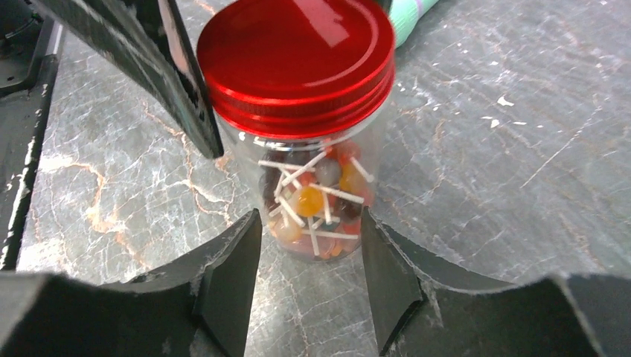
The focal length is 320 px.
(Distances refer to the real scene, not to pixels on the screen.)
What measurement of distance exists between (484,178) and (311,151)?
6.04 inches

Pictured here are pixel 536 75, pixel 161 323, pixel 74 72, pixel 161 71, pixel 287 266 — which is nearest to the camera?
pixel 161 323

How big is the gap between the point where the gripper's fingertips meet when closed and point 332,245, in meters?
0.03

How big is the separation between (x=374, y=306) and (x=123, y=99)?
27.1 cm

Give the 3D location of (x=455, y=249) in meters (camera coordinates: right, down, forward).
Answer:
(0.081, 0.040, 0.182)

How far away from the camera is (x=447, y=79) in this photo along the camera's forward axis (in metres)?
0.26

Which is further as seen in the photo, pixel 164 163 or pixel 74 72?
pixel 74 72

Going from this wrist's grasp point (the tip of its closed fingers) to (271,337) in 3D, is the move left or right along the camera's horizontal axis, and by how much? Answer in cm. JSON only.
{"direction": "left", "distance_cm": 2.0}

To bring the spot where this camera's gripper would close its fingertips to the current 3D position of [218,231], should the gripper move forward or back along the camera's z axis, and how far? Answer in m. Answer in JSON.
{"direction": "forward", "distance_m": 0.050}

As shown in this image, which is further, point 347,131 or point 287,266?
point 287,266

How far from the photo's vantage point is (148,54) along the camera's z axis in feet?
0.27

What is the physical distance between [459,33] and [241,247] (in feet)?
0.94

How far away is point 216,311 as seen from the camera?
0.277 ft

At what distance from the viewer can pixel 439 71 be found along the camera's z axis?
26.6 cm

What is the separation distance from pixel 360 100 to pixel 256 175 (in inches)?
1.88

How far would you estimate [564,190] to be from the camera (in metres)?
0.20

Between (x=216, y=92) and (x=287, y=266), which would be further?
(x=287, y=266)

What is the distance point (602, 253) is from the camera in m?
0.17

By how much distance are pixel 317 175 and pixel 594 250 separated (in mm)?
170

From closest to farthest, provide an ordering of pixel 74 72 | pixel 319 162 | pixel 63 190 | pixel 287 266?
pixel 319 162, pixel 287 266, pixel 63 190, pixel 74 72

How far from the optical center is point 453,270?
80mm

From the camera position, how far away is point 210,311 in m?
0.08

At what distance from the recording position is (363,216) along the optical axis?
14.6 cm

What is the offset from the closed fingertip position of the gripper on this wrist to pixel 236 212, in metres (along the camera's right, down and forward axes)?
(-0.048, 0.004, 0.057)

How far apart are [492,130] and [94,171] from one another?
0.949 feet

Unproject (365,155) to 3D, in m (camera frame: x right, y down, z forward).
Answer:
(0.019, -0.009, 0.120)

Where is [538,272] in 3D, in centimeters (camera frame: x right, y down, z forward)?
(12.1, 5.0, 17.1)
